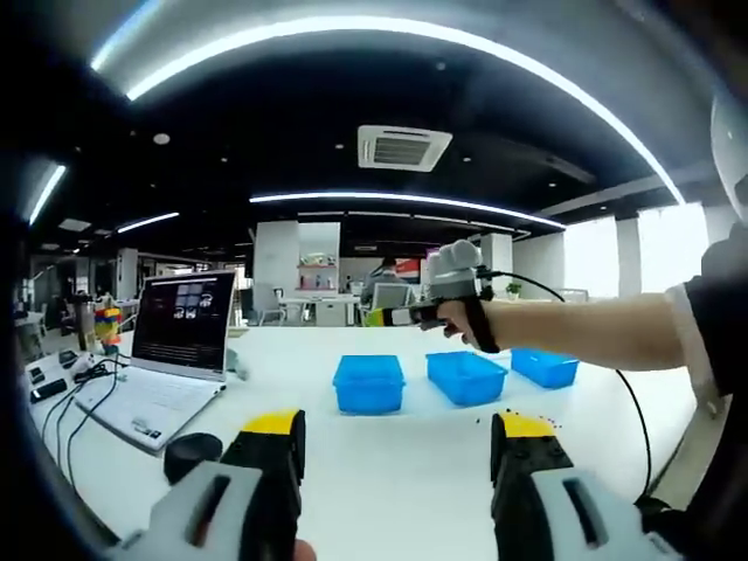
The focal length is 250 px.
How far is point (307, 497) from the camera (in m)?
0.18
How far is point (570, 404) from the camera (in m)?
0.34
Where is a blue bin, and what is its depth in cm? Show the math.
Pixel: (369, 385)
Opposite edges: (333, 385), (403, 385)
Apparent size = 403 − 333 = 70 px
Real size ≈ 11.6 cm
Distance from the camera = focal length × real size ÷ apparent size = 250 × 11.6 ÷ 70 = 41.4 cm
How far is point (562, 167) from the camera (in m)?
2.32
